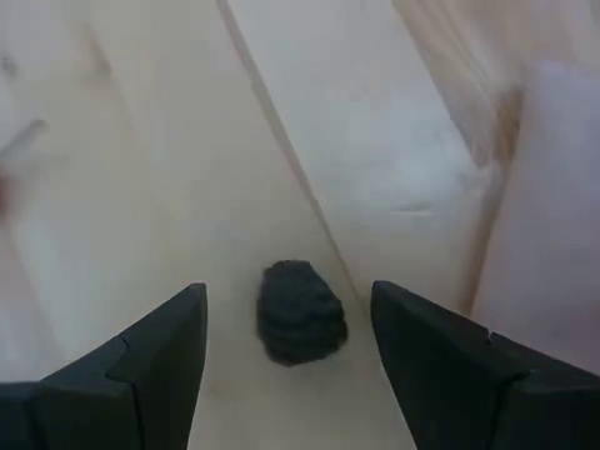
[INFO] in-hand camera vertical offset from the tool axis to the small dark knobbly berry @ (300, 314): down: 0.7 cm
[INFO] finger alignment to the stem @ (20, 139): left: 8.8 cm, up: 3.5 cm
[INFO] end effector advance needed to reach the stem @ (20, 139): 4.1 cm
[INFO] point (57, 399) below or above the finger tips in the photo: below
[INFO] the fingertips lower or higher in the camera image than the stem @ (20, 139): lower
